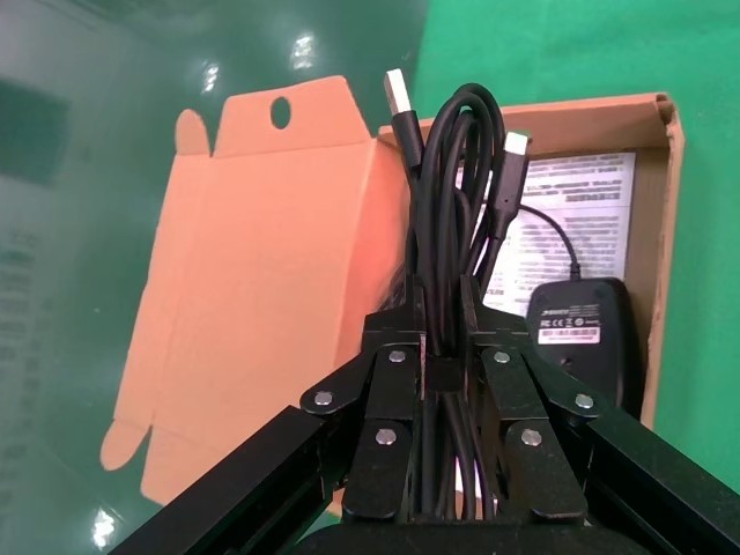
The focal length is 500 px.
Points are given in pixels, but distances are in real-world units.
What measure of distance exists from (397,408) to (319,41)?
1.327 ft

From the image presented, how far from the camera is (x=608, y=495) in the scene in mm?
95

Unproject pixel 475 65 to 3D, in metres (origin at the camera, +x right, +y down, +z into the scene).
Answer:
(0.073, -0.145, 0.340)

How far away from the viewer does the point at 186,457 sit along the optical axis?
399 millimetres

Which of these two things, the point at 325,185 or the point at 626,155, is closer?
the point at 626,155

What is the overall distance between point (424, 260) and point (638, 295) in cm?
15.6

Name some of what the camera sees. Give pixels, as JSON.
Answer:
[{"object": "data cable", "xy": [457, 197]}]

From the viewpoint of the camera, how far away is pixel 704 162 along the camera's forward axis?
24.3cm

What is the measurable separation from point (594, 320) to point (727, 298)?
0.211 feet

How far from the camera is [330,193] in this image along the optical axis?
347mm

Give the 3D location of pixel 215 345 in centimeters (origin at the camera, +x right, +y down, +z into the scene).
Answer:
(-11.7, 5.2, 39.6)

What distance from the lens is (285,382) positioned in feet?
1.129

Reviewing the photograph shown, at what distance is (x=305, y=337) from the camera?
1.110 feet

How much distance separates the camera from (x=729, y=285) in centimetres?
22.8

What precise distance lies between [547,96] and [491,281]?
0.120m

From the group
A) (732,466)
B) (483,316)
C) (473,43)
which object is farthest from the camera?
(473,43)

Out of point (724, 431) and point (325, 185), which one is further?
point (325, 185)

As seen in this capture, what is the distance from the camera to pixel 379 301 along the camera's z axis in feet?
1.103
